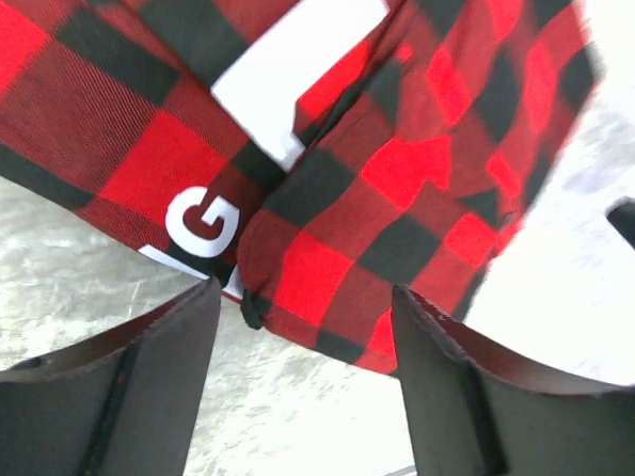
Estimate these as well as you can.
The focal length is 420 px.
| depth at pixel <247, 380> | 0.247 m. |
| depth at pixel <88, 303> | 0.181 m. |
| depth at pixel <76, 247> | 0.170 m. |
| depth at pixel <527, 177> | 0.265 m. |
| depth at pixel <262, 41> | 0.154 m. |
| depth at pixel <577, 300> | 0.467 m. |
